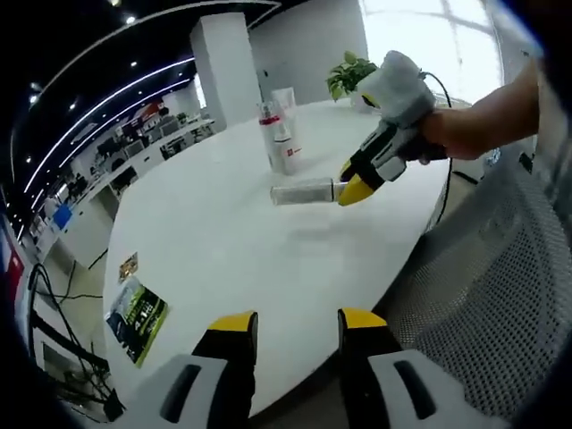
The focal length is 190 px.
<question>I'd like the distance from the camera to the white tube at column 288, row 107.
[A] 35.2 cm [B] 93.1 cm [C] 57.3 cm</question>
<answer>A</answer>
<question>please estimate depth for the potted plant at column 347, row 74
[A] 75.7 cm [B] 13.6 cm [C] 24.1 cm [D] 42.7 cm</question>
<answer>A</answer>
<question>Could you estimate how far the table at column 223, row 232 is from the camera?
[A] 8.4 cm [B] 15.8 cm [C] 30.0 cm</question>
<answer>C</answer>
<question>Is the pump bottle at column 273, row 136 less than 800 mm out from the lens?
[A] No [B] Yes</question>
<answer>B</answer>
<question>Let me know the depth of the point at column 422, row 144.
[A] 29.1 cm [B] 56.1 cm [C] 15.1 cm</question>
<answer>C</answer>
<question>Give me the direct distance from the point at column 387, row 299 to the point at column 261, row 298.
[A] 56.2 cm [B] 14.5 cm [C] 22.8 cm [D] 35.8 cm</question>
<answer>B</answer>
